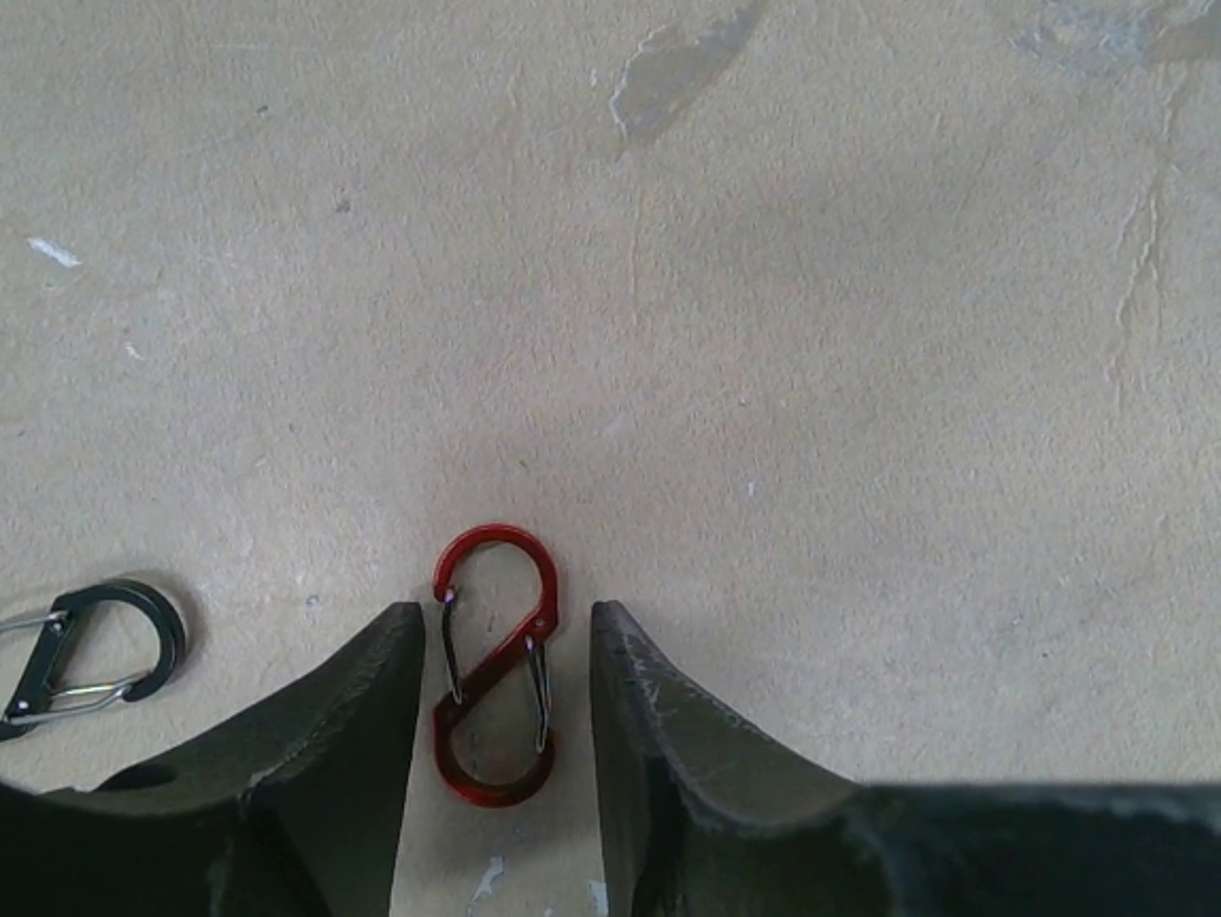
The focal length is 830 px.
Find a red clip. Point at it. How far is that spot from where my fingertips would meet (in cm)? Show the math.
Where the fingertips would meet: pixel (505, 621), depth: about 14.8 cm
Red clip: pixel (524, 645), depth: about 15.2 cm
Forward = object depth - fingertip depth = 15.2 - 14.8 = 0.4 cm
Right of the fingertips: about 0.3 cm
Down from the fingertips: about 0.5 cm
Total distance = sqrt(forward^2 + right^2 + down^2) = sqrt(0.4^2 + 0.3^2 + 0.5^2) = 0.7 cm
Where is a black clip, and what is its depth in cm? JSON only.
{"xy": [64, 622], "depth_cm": 14.4}
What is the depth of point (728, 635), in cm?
15.3
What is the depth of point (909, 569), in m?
0.15
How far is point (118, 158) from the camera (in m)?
0.15
